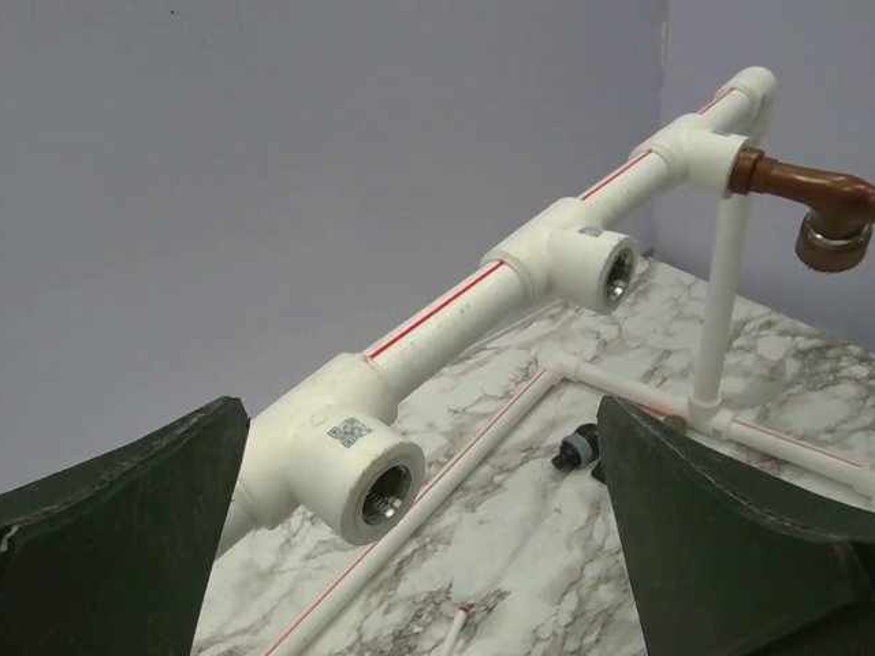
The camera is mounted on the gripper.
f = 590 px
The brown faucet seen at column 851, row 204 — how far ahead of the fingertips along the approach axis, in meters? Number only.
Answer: 0.171
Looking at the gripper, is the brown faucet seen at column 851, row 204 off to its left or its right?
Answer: right
